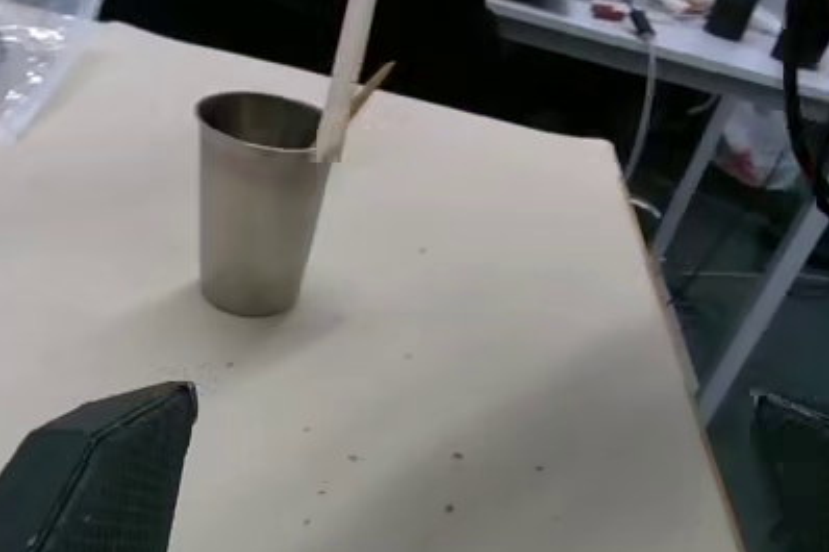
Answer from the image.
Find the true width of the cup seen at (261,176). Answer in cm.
5.2 centimeters.

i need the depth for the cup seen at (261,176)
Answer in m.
0.345 meters.

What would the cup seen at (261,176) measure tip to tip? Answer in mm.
101 millimeters.

